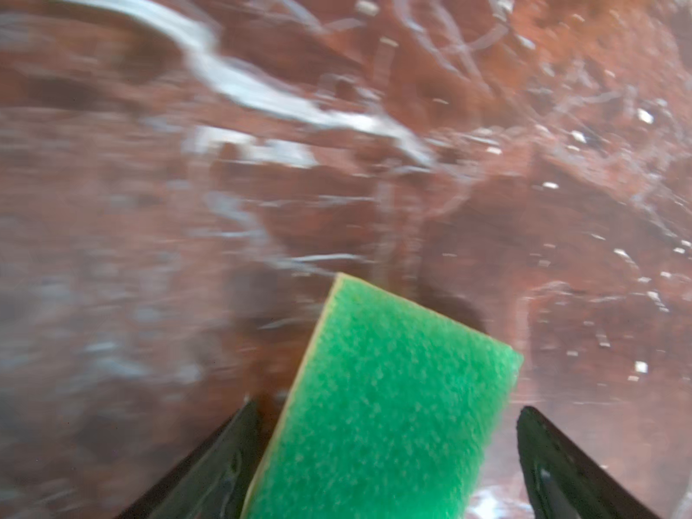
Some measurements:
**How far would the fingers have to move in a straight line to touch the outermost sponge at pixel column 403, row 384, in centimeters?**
1.6

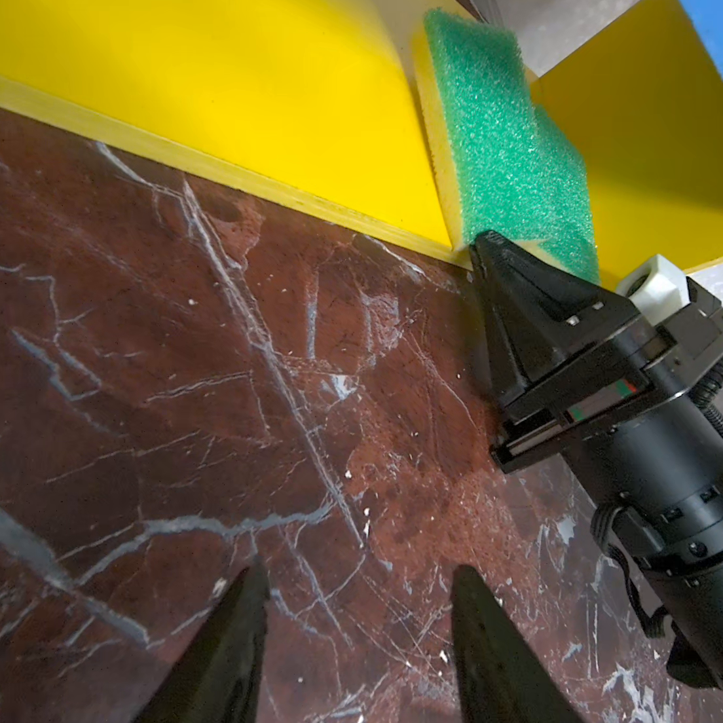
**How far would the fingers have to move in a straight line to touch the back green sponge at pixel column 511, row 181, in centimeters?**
23.2

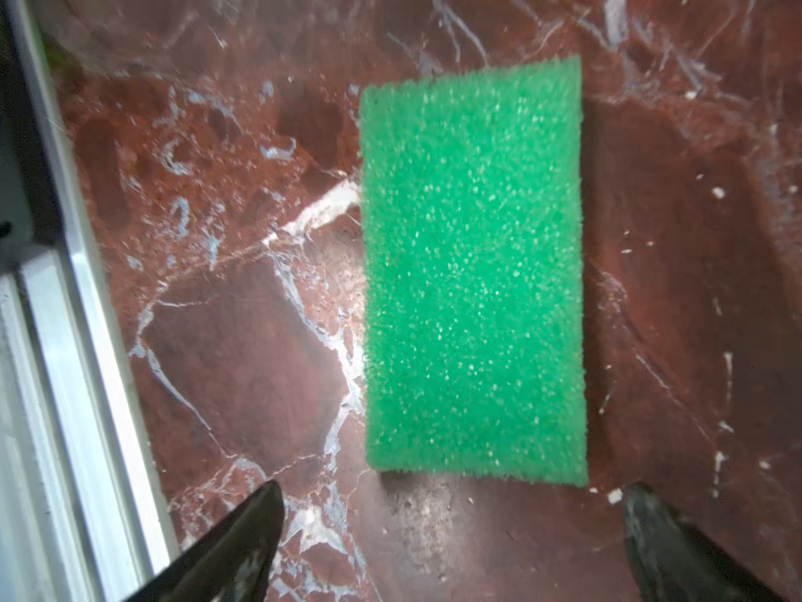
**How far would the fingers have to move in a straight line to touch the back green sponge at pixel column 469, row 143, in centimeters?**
10.6

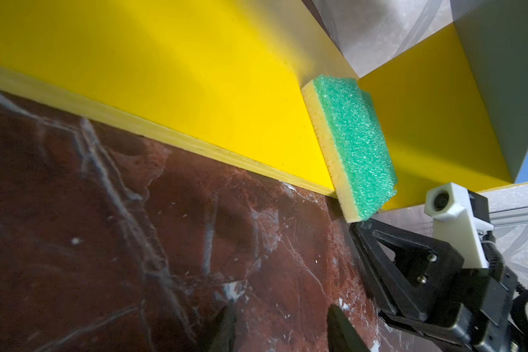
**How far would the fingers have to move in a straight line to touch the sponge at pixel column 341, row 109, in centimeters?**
16.1

